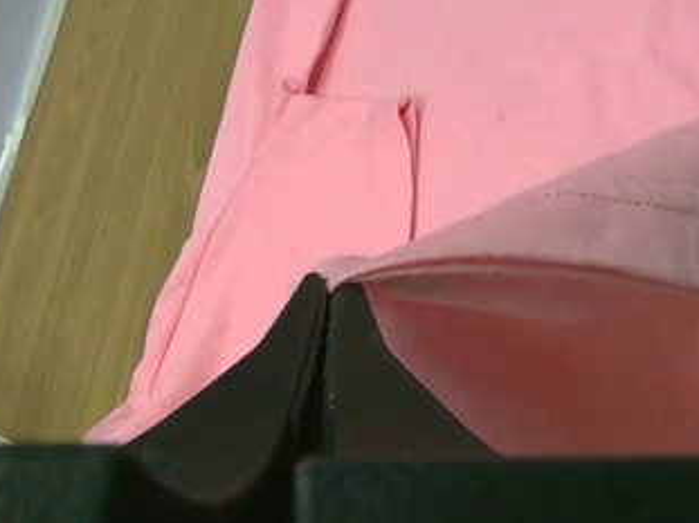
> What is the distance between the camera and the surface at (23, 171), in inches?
25.8
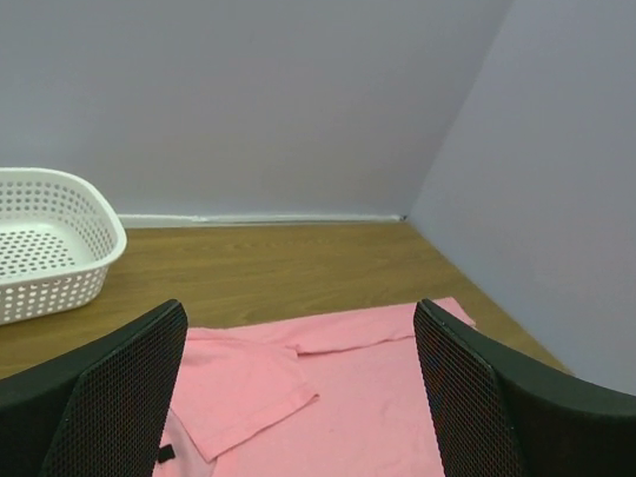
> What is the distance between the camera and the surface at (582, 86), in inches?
31.8
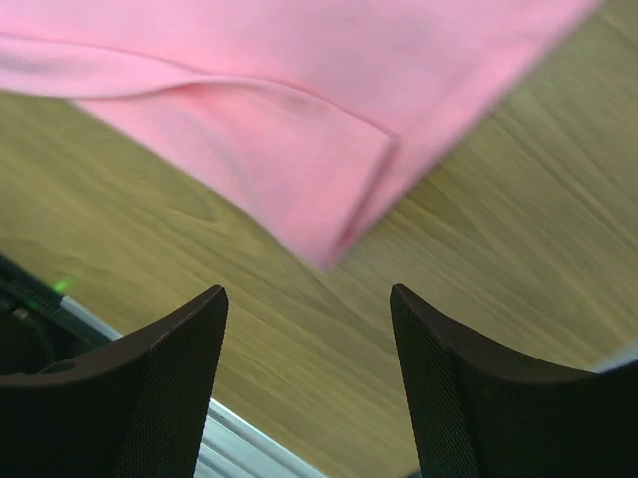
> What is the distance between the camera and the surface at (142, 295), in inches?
9.3
